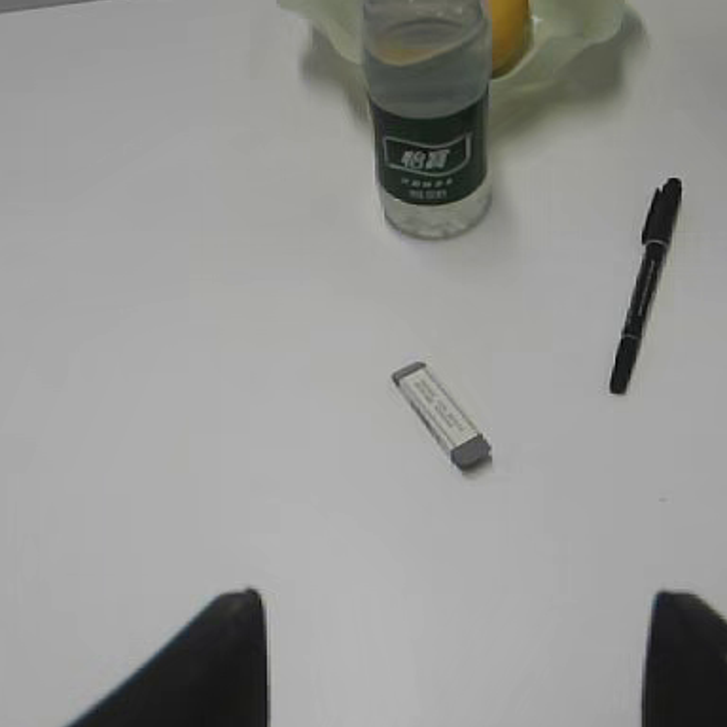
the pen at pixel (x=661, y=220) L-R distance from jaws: 11 cm to the right
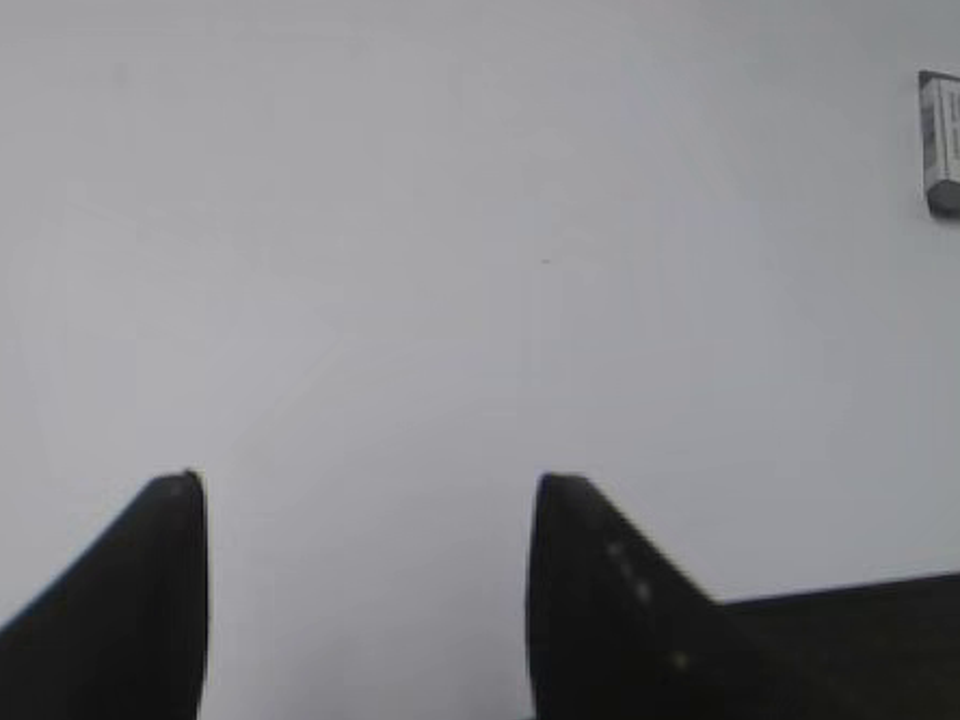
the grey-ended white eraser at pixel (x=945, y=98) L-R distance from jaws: 22 cm to the right
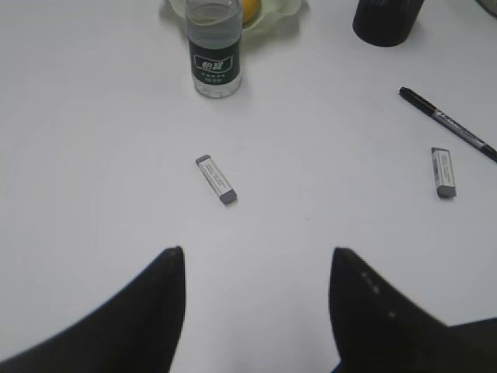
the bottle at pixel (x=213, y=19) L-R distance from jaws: 4 cm to the left
